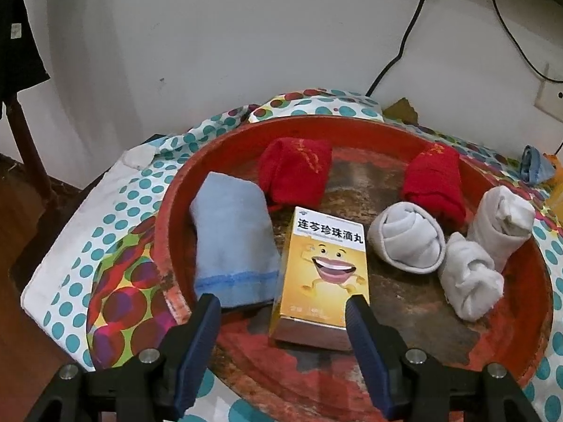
(1) Can the hand, opened 0.1 metres, get around the yellow medicine box at pixel (324, 259)?
(a) Yes
(b) No
Solution: (a) Yes
(2) The yellow medicine box at pixel (324, 259) is how far from the camera?
(a) 0.170 metres
(b) 0.047 metres
(c) 0.090 metres
Solution: (a) 0.170 metres
(3) In terms of distance to the camera, which is greater: the round red tray at pixel (313, 390) or the light-blue cloth at pixel (238, 261)?
(a) the round red tray
(b) the light-blue cloth
Solution: (b) the light-blue cloth
